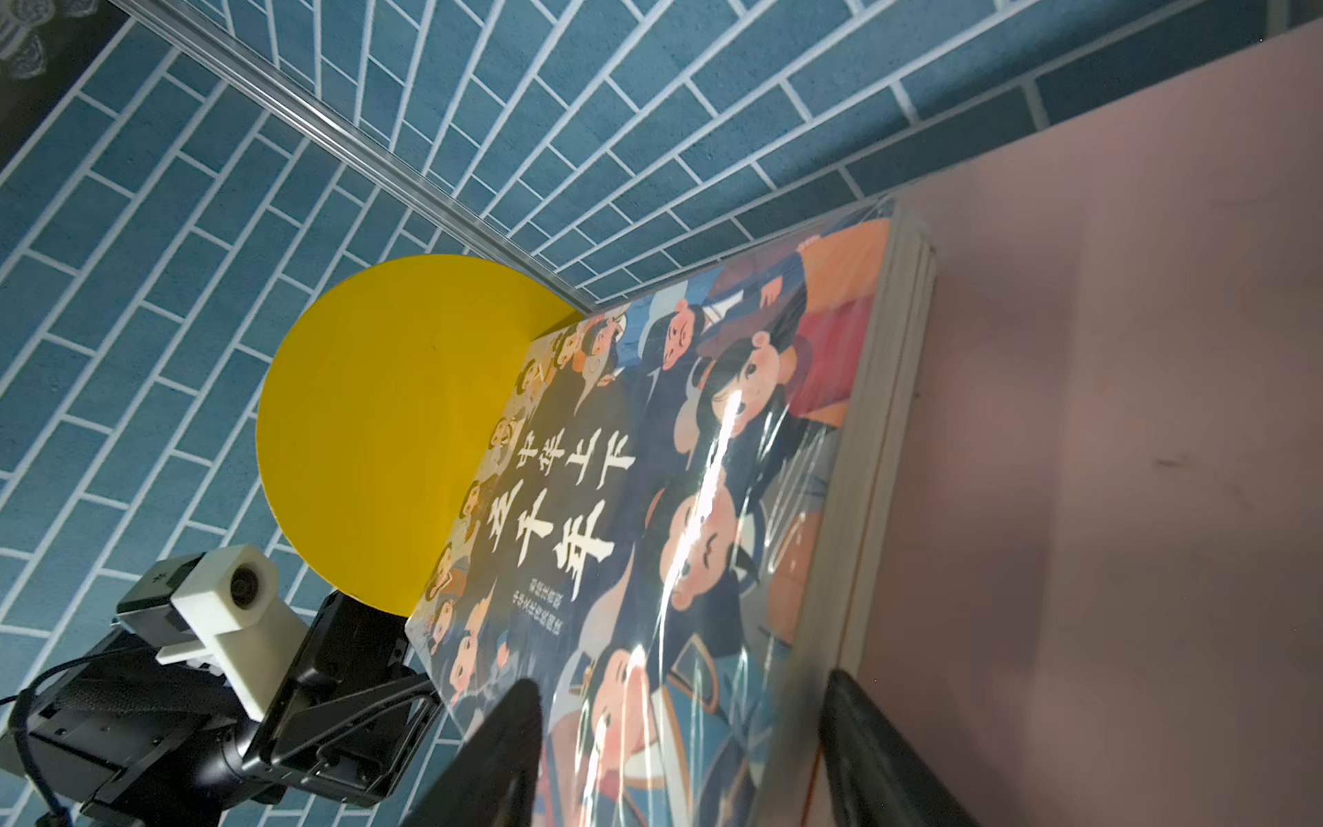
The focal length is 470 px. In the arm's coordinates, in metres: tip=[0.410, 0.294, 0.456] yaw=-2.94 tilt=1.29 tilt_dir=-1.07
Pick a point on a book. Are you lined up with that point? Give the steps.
Book: pixel (654, 573)
Where the gripper would land, going straight down: (697, 706)
Error right in the image: about -0.013 m
Error up in the image: about 0.031 m
Image right, in the arm's axes = (cos(yaw), sin(yaw)) = (cos(-2.94), sin(-2.94)) = (-0.980, -0.200)
Image up, in the arm's axes = (-sin(yaw), cos(yaw)) = (0.200, -0.980)
Move = error right * image right + error up * image up = -0.013 * (-0.980, -0.200) + 0.031 * (0.200, -0.980) = (0.019, -0.028) m
Goal = tip + move = (0.410, 0.294) + (0.019, -0.028) = (0.429, 0.266) m
Distance to move = sqrt(0.019^2 + (-0.028)^2) = 0.034 m
Lined up (within 0.02 m)? 0.034 >= 0.02, so no
